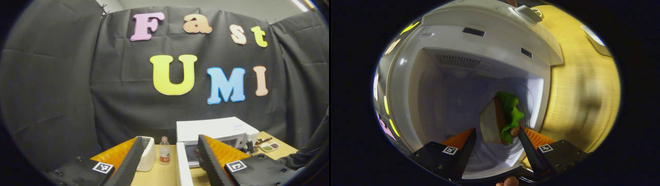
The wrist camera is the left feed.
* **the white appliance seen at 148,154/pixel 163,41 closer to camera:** the white appliance seen at 148,154
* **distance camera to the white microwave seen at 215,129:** 0.569 m
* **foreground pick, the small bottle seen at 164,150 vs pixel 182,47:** the small bottle seen at 164,150
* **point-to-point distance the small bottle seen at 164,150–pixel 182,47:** 0.818 m
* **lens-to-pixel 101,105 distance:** 0.833 m
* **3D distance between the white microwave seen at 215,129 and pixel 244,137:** 0.176 m
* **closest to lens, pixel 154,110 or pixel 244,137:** pixel 244,137
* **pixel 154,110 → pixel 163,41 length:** 0.610 m
